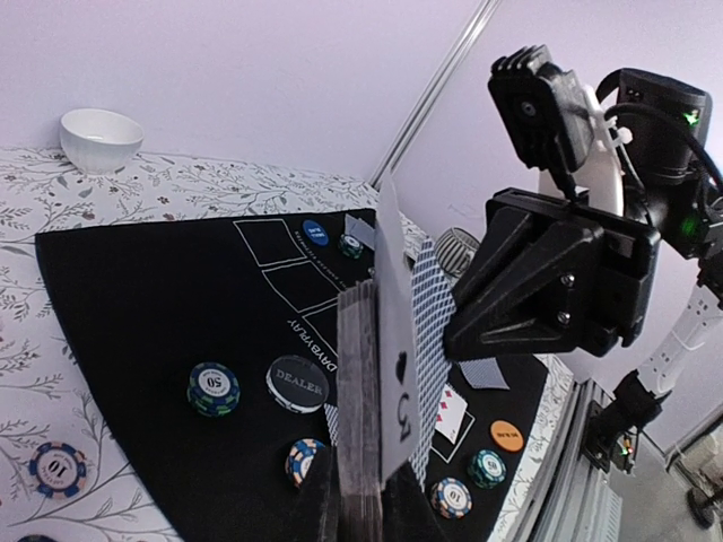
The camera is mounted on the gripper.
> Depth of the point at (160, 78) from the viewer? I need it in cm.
47.4
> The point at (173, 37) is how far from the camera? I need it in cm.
44.2
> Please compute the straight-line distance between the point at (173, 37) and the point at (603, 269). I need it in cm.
57.8
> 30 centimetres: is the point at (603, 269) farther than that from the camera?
no
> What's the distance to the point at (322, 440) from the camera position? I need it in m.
0.307
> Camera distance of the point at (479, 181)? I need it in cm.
87.3
